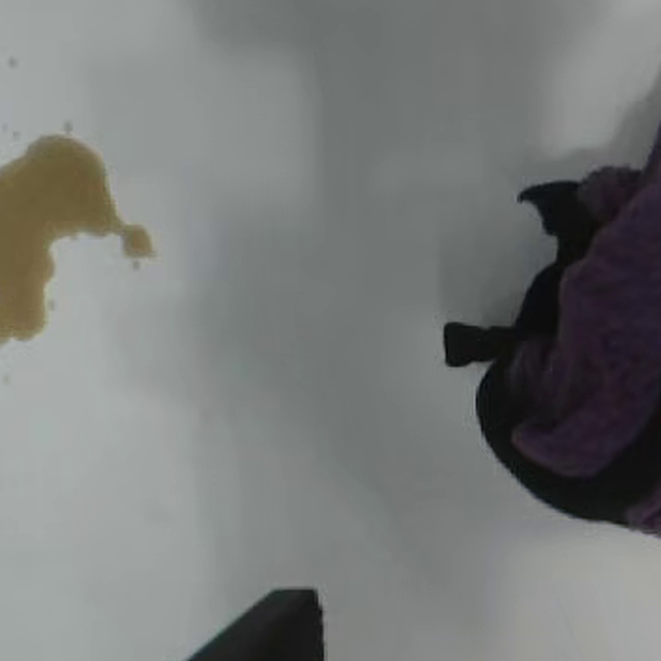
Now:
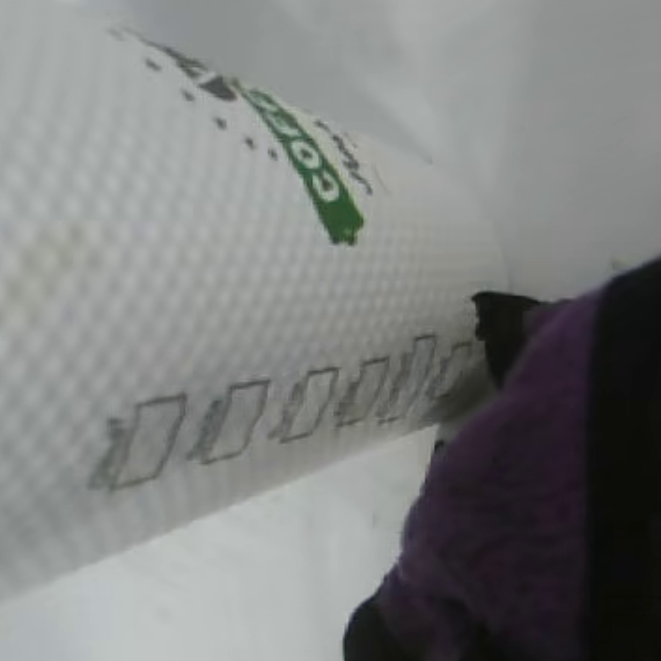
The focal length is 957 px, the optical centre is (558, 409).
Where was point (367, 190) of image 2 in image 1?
out of view
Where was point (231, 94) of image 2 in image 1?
out of view
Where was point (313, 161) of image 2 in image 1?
out of view
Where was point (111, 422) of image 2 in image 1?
out of view
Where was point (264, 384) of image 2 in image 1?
out of view
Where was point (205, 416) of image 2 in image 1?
out of view
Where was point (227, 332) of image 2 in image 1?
out of view
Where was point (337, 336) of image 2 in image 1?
out of view
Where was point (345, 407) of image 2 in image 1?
out of view
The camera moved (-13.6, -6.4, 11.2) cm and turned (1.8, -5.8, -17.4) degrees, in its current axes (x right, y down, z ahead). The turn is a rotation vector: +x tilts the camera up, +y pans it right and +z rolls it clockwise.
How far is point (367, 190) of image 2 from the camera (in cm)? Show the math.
In image 1: out of view, so can't triangulate
Depth ≈ 14.5 cm
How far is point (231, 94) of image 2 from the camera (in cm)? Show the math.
In image 1: out of view, so can't triangulate
Depth ≈ 12.7 cm
